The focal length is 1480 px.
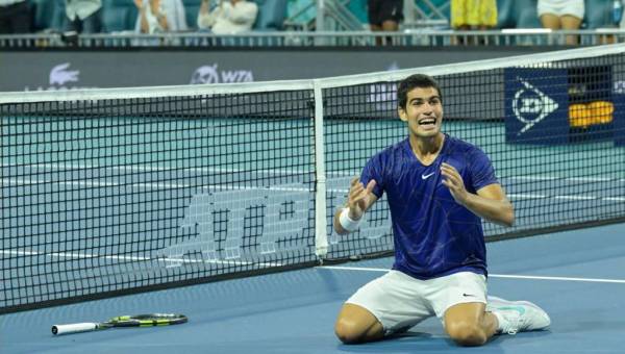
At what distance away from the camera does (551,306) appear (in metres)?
9.54

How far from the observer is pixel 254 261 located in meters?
11.3

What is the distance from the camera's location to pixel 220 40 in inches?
885

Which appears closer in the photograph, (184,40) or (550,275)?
(550,275)

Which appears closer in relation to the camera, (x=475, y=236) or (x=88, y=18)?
(x=475, y=236)

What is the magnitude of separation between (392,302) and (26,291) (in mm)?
3019

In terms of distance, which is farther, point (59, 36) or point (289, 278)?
point (59, 36)

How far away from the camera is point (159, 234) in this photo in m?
12.6

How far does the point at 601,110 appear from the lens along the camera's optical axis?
1780 centimetres

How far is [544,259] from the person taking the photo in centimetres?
1131

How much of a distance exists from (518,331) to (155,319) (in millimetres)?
2240

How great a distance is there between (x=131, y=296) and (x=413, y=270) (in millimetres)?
2500

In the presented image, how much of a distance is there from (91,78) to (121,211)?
930 cm

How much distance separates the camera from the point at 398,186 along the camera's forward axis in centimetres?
851

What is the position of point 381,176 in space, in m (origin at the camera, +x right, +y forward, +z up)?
(0.40, 8.53, 0.00)

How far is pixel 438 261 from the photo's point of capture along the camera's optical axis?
27.8 ft

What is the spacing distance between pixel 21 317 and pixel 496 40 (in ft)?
40.0

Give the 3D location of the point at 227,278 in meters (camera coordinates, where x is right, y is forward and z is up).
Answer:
(-0.62, 10.77, -0.74)

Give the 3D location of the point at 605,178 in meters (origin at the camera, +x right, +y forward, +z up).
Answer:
(3.14, 15.84, -0.02)

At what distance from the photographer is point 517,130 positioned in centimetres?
1802

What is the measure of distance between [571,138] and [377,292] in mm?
9681

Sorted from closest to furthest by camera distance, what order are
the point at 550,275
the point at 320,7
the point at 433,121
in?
the point at 433,121 < the point at 550,275 < the point at 320,7

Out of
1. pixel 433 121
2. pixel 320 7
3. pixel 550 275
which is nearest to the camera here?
pixel 433 121
